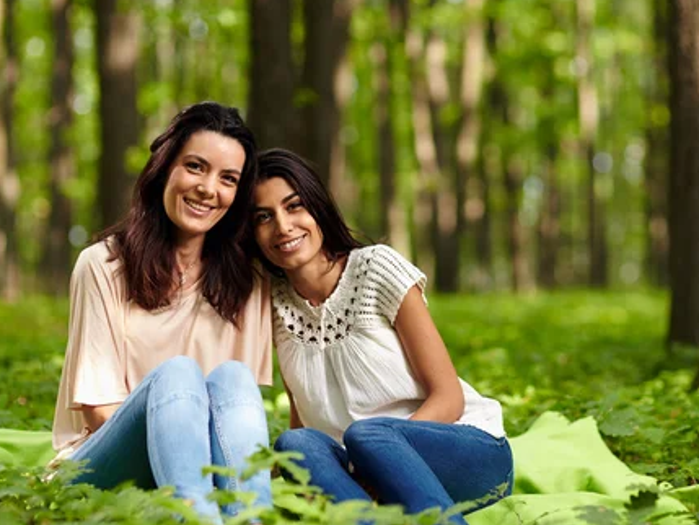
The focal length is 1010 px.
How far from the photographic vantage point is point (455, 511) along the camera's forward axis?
2992mm

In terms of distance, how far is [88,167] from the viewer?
31.3 m

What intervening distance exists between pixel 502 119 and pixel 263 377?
2102 cm

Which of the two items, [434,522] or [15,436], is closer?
[434,522]

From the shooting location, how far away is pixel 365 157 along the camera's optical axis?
106ft

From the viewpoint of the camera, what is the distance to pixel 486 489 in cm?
395

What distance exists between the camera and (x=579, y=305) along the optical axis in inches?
694

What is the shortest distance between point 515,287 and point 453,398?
1749cm

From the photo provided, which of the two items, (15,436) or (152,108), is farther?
(152,108)

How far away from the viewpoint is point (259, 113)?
956 cm

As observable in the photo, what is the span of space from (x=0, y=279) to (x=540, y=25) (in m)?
15.7

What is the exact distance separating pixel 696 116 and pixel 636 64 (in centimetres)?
2879

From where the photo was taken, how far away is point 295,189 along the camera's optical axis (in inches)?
162

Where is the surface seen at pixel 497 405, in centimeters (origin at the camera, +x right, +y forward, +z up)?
(62, 420, -60)

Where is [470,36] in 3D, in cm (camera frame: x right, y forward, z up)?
(243, 2029, 455)

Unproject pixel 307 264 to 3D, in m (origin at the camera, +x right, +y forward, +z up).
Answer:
(-0.18, 4.20, -0.01)

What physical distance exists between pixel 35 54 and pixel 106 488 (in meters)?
30.6

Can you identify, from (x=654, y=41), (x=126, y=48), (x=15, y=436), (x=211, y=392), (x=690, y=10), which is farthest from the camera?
(x=654, y=41)

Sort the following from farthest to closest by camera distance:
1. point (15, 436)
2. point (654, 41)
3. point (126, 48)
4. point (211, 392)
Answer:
point (654, 41) > point (126, 48) > point (15, 436) > point (211, 392)

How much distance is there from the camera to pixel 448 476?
150 inches

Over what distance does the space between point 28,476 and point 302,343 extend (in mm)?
1190

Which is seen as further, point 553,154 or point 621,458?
point 553,154

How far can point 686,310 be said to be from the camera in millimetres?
9086
